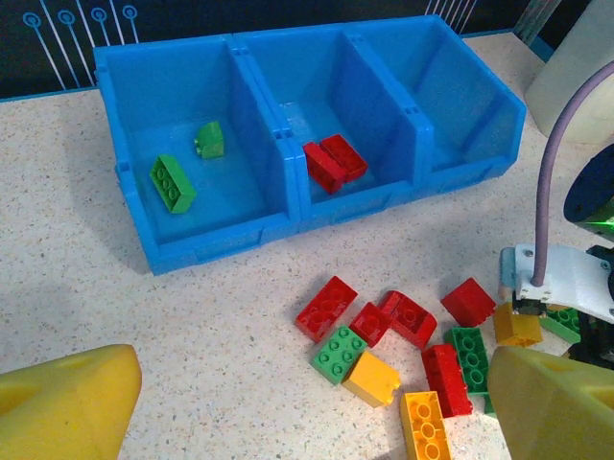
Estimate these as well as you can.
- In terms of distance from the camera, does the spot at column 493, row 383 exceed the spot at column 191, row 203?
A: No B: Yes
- A
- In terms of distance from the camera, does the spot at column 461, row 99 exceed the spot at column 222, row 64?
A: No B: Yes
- B
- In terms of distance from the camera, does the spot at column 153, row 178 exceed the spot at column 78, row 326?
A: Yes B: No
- A
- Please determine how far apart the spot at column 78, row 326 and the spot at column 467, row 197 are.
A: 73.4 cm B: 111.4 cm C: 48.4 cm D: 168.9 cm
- C
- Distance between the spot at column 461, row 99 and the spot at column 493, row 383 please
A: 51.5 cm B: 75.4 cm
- A
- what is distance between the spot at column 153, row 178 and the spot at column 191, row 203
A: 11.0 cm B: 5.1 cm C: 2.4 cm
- B
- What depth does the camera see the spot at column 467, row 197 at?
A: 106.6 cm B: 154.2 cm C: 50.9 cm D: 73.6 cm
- C
